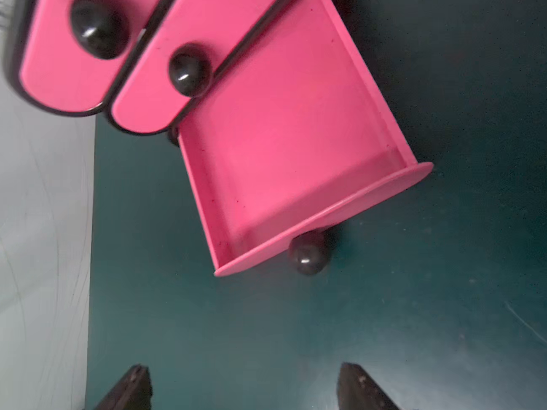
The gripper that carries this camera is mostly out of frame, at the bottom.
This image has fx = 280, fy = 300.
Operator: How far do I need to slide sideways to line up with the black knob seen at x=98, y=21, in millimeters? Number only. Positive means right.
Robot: -70
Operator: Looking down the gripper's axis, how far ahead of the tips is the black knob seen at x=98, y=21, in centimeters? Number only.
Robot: 10.5
